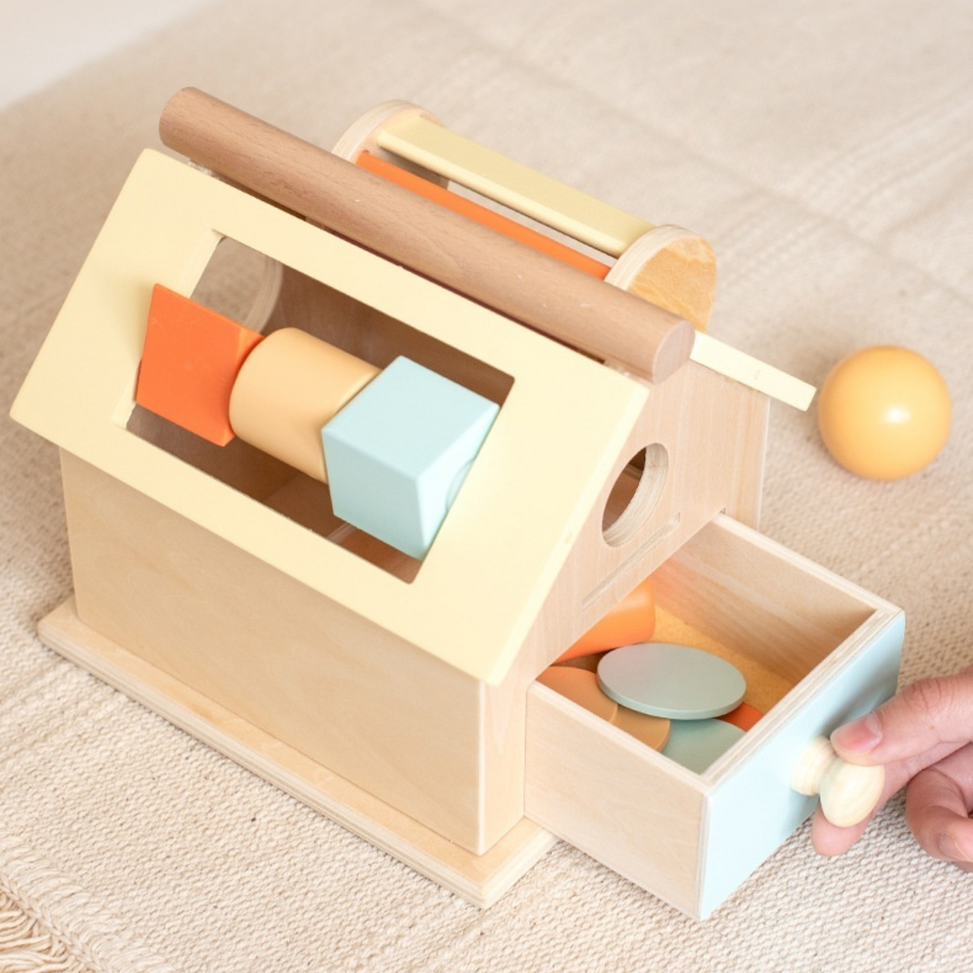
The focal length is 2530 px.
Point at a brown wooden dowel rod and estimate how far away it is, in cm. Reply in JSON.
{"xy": [428, 235], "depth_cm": 85.2}
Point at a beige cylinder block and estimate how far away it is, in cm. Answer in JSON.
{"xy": [294, 396], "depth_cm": 84.9}
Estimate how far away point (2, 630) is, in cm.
99.4
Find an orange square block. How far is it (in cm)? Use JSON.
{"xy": [192, 364], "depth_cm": 87.2}
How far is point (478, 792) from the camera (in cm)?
86.6
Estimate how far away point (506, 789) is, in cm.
88.4
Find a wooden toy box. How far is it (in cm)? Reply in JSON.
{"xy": [496, 569], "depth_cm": 81.7}
